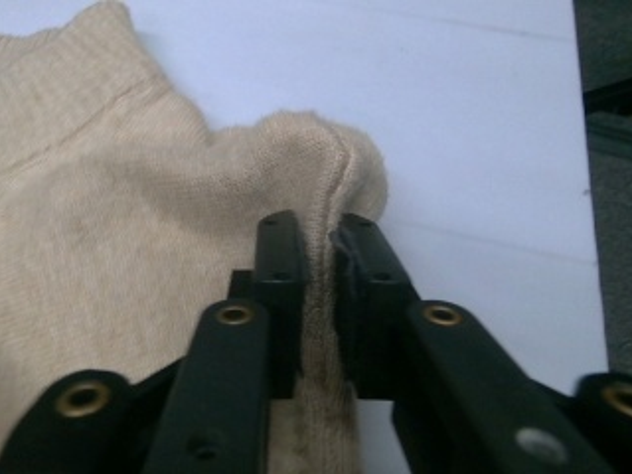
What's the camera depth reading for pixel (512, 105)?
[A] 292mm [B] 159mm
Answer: B
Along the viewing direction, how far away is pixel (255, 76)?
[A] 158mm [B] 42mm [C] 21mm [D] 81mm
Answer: A
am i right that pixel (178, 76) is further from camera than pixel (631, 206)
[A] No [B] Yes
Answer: A
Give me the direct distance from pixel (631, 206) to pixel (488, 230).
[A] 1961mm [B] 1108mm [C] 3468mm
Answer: B
